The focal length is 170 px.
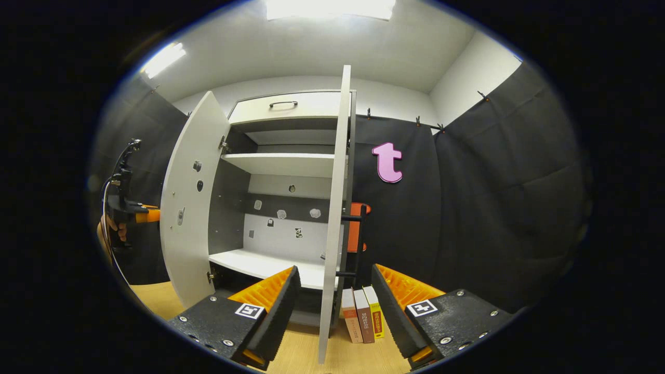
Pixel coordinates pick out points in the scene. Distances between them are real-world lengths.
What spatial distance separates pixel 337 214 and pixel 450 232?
0.967 metres

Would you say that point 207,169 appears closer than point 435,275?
Yes

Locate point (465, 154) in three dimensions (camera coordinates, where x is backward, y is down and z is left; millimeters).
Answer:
(-807, -274, -861)

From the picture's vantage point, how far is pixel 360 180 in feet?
3.283

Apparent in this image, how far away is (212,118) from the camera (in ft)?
1.386

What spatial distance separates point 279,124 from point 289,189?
1.182 ft

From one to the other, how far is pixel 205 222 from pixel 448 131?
1616mm

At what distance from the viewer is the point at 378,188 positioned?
3.231ft

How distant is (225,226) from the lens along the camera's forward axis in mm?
601

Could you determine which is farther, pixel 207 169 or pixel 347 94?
pixel 207 169

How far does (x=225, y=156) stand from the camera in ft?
1.812

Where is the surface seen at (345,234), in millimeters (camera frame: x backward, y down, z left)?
(-433, 133, -33)

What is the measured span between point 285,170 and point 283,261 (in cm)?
45.9

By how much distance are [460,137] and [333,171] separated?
46.33 inches

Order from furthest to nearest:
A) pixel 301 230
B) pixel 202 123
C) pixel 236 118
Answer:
pixel 301 230 → pixel 236 118 → pixel 202 123

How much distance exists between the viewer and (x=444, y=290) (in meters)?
0.642

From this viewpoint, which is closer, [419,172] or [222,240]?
[222,240]

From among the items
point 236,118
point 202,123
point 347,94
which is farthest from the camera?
point 236,118

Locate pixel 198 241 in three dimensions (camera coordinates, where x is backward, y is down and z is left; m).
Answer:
(-0.393, 0.190, 0.452)

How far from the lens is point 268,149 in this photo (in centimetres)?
83.9

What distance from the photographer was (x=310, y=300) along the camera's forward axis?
0.561 metres

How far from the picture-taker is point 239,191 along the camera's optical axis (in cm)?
71.7

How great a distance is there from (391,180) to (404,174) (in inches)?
4.50
